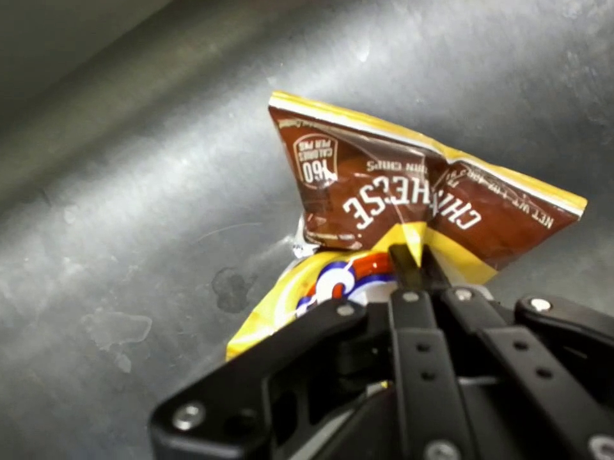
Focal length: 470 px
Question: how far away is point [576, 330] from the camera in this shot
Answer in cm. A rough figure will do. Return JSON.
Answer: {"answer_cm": 11}

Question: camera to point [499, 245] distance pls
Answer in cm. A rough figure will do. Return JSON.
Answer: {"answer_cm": 16}

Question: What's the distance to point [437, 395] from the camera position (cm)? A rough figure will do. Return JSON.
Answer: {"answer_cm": 8}

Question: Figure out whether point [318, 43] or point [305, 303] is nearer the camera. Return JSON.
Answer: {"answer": "point [305, 303]"}

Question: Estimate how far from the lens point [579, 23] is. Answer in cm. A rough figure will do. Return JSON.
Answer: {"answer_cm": 18}

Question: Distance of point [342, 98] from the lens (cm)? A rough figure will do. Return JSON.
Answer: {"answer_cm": 20}

